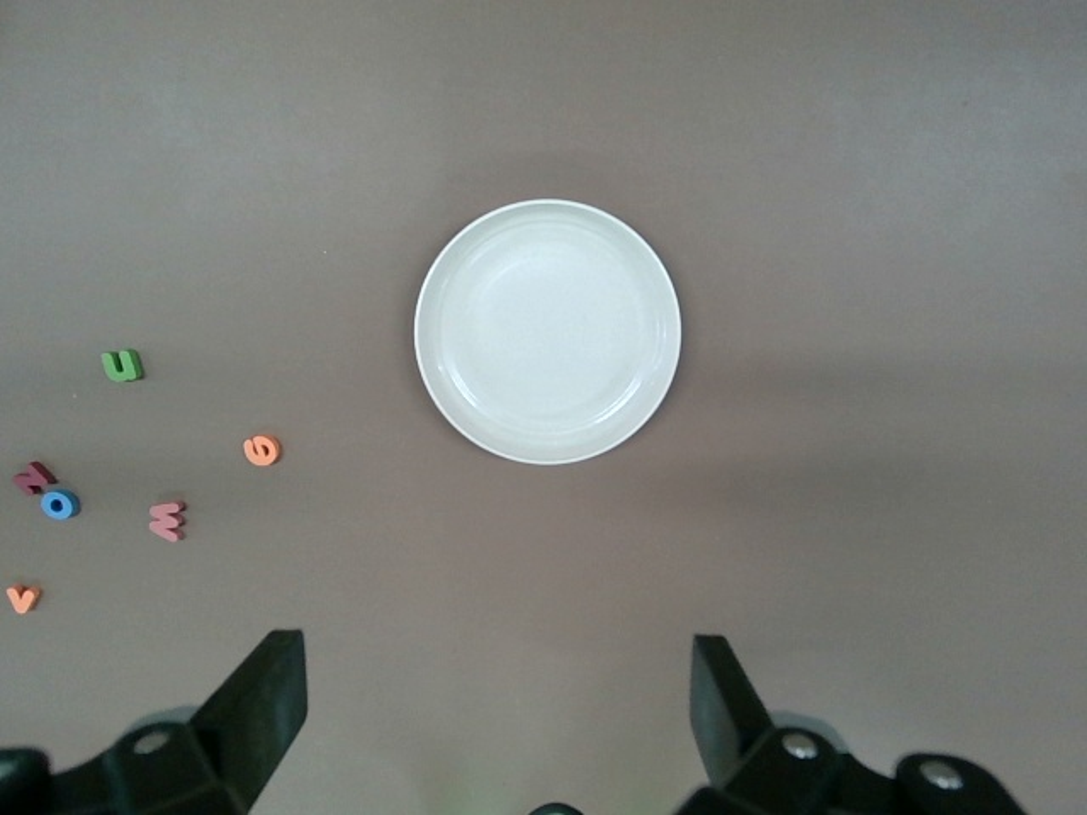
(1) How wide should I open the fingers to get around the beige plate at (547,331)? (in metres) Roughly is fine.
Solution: Somewhere near 0.20 metres.
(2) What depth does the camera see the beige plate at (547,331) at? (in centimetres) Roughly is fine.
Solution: 51 centimetres or so.
